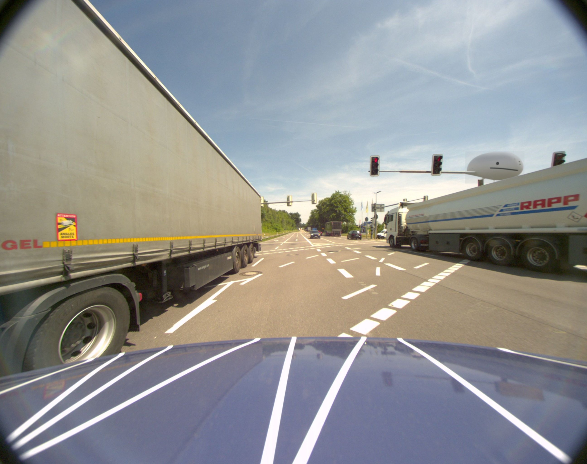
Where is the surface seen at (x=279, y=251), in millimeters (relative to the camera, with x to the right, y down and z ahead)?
(-1324, 1454, 17758)

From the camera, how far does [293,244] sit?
26.6 m

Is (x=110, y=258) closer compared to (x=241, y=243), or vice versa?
(x=110, y=258)

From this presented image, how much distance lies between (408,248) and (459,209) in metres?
5.65

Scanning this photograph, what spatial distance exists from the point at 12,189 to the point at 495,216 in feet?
40.1

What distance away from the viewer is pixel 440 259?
12229 millimetres

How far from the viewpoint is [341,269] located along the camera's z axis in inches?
365

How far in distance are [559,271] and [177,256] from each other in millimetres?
10459

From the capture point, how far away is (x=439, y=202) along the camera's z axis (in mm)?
12126

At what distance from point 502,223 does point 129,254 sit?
11.5 meters

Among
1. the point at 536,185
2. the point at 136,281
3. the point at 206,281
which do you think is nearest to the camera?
the point at 136,281

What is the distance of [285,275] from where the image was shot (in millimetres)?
7817

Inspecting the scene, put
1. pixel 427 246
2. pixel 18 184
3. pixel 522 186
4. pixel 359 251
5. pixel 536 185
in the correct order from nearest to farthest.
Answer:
pixel 18 184 < pixel 536 185 < pixel 522 186 < pixel 427 246 < pixel 359 251

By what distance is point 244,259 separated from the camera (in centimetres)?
886

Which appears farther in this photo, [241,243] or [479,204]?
[479,204]

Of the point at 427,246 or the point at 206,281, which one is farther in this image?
the point at 427,246

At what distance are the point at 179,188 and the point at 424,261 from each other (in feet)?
39.5

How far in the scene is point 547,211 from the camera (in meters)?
6.49

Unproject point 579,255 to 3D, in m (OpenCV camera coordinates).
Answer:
(7.84, 0.59, 5.67)

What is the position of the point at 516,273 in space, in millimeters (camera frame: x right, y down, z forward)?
(7884, 1401, 7337)

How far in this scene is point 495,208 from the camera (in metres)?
8.33

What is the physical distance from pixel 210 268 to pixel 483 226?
1095cm

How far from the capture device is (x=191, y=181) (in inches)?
171
